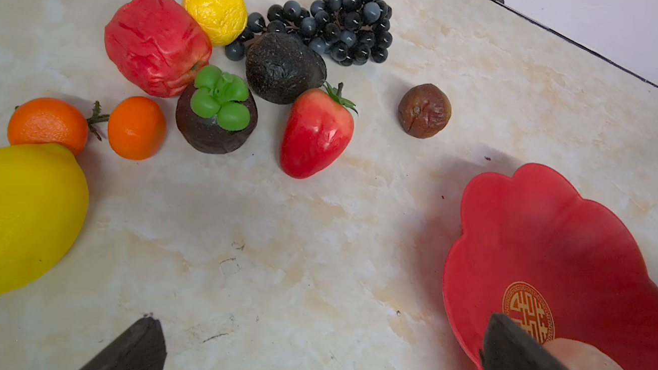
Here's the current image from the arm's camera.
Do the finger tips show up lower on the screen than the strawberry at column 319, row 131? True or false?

true

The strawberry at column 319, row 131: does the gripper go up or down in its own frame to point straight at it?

down

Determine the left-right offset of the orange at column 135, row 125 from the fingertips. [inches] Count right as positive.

-5.0

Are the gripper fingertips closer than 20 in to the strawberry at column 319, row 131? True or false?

true

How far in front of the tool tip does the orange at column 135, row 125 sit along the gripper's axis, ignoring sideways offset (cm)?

15.4

